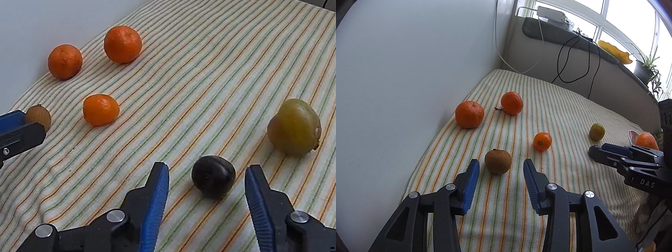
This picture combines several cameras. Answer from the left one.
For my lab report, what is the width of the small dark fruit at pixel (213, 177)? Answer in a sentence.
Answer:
A gripper closing on the small dark fruit at pixel (213, 177) needs an opening of about 2.5 cm.
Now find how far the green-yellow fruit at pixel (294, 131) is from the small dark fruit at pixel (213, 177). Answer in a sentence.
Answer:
The small dark fruit at pixel (213, 177) and the green-yellow fruit at pixel (294, 131) are 5.2 cm apart.
